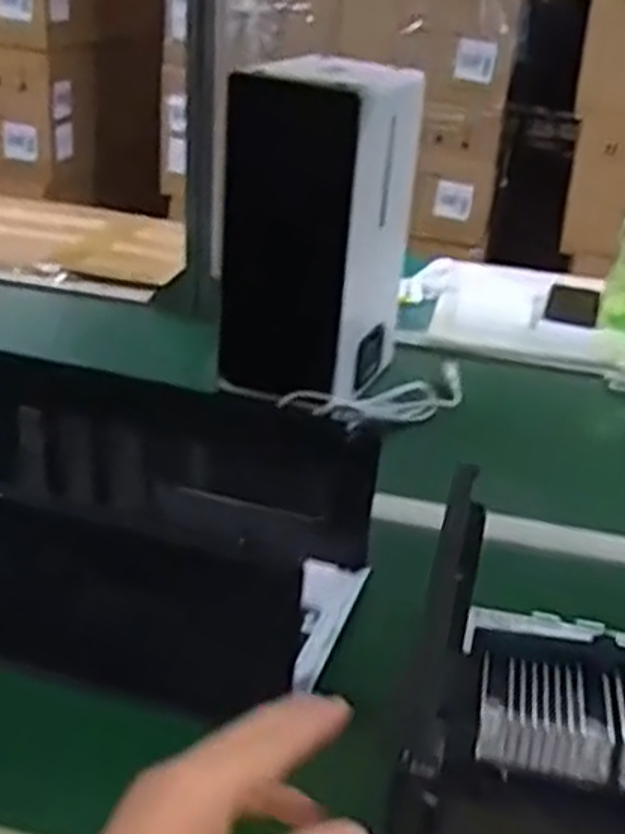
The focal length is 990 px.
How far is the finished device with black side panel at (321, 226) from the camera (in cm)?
105.9
